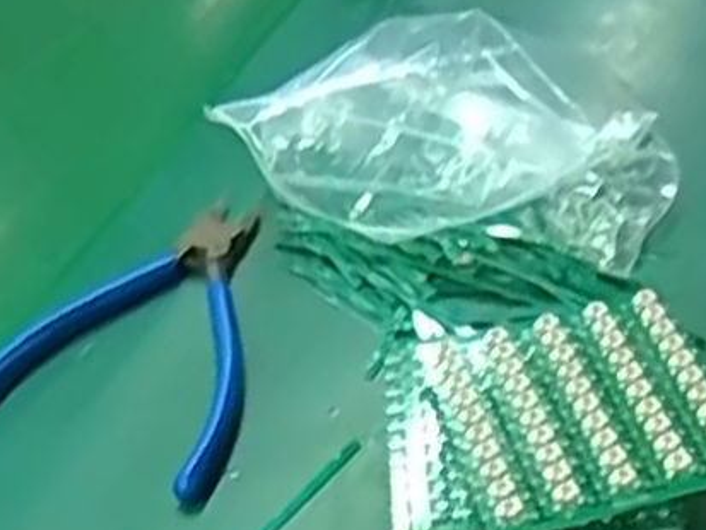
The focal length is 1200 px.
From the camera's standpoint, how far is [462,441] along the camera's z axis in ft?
1.236

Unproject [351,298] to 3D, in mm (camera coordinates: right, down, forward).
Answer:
(-1, 13, 473)

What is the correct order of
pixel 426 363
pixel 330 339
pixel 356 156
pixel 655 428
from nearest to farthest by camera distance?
pixel 655 428
pixel 426 363
pixel 330 339
pixel 356 156

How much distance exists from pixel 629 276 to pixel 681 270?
0.072ft

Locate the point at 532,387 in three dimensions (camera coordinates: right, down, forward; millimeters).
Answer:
(58, 39, 384)

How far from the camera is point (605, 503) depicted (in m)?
0.354

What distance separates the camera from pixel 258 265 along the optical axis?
1.648 feet

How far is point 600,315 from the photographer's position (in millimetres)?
402

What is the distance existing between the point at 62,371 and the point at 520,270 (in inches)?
7.07

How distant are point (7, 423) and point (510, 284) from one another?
0.194m

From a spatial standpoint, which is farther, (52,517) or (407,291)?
(407,291)

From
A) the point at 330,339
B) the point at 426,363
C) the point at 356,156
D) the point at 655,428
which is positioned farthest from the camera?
the point at 356,156

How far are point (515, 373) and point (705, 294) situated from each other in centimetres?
10.9

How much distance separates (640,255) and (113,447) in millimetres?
213

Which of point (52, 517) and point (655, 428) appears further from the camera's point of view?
point (52, 517)

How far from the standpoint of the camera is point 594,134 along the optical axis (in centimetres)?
49.4

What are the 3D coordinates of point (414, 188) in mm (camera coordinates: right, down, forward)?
(26, -32, 501)

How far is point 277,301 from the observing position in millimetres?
486

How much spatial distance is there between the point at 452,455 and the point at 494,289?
104 mm

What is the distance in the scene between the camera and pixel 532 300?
1.499 feet

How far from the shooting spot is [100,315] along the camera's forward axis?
48.6 cm

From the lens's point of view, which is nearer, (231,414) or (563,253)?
(231,414)

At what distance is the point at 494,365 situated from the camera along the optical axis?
1.300 feet
